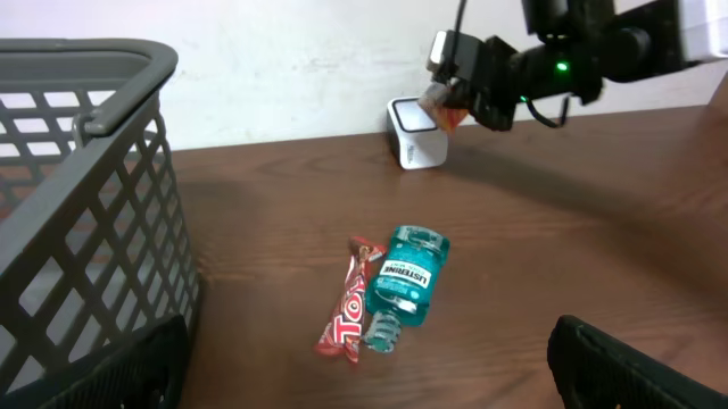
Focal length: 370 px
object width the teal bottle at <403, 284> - 6.7 cm
